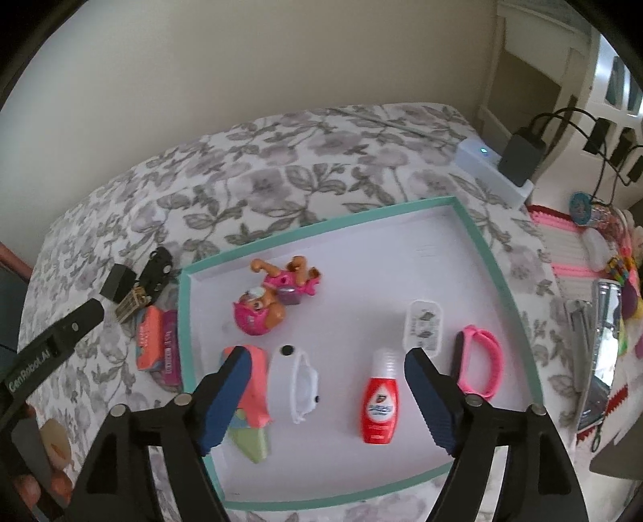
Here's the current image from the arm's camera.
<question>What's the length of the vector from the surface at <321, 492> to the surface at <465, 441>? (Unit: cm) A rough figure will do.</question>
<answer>approx. 17 centimeters</answer>
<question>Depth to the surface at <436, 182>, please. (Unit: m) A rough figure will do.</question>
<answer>approx. 0.26 meters</answer>
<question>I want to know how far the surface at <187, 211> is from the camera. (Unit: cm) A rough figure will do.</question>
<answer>approx. 29 centimeters</answer>
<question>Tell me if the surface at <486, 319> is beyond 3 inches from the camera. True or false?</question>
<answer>true</answer>
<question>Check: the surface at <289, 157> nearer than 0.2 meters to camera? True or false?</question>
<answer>false</answer>
